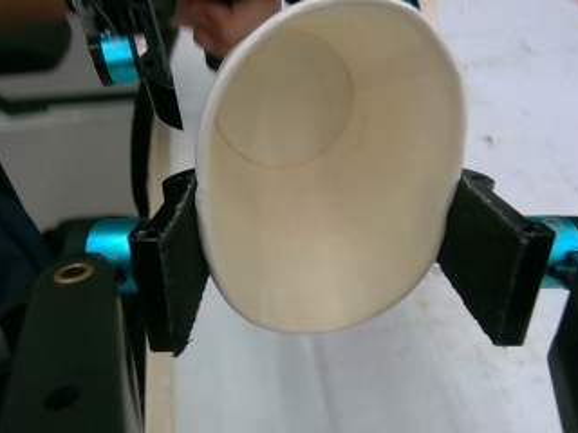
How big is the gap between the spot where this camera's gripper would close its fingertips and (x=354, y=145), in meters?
0.049

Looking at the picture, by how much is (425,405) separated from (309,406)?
5.8 centimetres

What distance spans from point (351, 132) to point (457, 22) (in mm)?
406

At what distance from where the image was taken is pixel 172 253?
7.8cm

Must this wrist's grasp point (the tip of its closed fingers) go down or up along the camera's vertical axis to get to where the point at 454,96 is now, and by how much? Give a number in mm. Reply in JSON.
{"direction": "up", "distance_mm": 36}

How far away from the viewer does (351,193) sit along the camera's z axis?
5.50 inches

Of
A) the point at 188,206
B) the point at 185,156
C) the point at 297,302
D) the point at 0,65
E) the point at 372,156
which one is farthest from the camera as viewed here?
the point at 0,65

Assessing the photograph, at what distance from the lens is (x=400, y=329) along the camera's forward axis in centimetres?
21.9

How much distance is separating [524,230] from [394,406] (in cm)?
14.9

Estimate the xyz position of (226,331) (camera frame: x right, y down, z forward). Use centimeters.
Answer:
(-3.5, 6.4, 22.0)

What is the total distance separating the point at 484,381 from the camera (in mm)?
201

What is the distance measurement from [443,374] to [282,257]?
0.445 feet

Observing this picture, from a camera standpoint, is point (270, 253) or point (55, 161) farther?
point (55, 161)

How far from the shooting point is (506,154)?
0.311 m

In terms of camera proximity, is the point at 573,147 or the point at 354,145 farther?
the point at 573,147

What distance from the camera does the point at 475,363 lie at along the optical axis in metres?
0.207

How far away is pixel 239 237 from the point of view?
0.363 feet

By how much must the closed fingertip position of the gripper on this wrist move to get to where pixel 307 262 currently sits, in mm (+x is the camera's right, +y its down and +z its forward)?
(-4, 8, 11)

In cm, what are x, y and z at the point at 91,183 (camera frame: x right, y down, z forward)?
(-60.7, -10.3, 120.7)

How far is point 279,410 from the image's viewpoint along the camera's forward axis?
19.4cm

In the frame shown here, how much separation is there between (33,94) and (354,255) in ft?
5.553

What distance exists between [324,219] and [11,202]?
31.9 centimetres

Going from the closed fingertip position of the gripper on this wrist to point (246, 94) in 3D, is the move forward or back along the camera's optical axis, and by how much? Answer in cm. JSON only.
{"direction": "forward", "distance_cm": 2.7}

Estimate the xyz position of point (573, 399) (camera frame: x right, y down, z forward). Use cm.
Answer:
(5.1, 3.3, 6.9)

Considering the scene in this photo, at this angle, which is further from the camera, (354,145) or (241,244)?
(354,145)

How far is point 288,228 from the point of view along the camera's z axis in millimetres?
134

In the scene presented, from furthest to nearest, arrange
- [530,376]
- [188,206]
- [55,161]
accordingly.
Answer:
[55,161] > [530,376] > [188,206]
